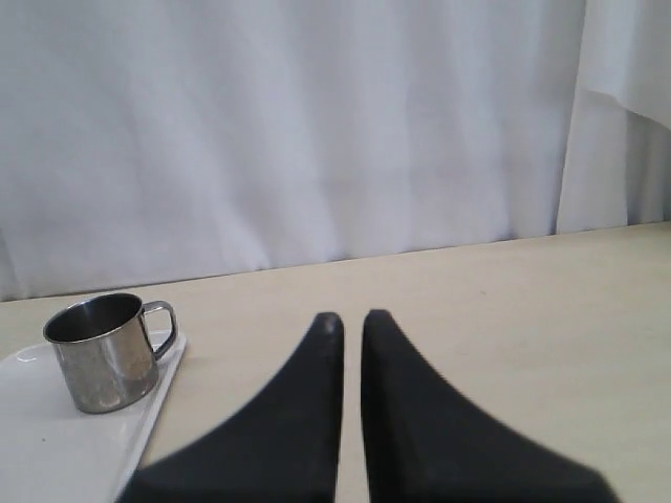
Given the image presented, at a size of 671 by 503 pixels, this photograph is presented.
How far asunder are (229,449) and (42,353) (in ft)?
1.961

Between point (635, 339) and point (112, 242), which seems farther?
point (112, 242)

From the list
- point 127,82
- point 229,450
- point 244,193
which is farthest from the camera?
point 244,193

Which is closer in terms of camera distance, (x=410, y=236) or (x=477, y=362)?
(x=477, y=362)

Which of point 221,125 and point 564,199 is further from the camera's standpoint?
point 564,199

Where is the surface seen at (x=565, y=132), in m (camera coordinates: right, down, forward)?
(0.297, -0.127, 0.670)

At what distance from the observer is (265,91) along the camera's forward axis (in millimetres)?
622

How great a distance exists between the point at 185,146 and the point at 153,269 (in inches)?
7.16

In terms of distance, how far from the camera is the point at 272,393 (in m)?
0.080

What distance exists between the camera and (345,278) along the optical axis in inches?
26.32

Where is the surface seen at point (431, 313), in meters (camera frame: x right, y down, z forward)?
(0.106, 0.091, 0.568)

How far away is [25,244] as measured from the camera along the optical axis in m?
0.683

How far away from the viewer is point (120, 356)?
0.453 m

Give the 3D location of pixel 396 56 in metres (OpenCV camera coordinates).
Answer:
(0.074, -0.207, 0.615)

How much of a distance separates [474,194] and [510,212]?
59 millimetres

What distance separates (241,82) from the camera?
616mm

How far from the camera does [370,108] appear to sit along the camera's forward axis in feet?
2.095

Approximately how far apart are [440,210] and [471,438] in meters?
0.650

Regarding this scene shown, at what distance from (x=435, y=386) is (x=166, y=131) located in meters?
0.613

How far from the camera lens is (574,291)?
1.909ft

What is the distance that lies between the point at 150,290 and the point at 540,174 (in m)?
0.543

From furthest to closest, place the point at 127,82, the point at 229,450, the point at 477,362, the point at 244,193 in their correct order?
1. the point at 244,193
2. the point at 127,82
3. the point at 477,362
4. the point at 229,450

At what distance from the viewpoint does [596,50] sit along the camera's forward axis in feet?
2.046
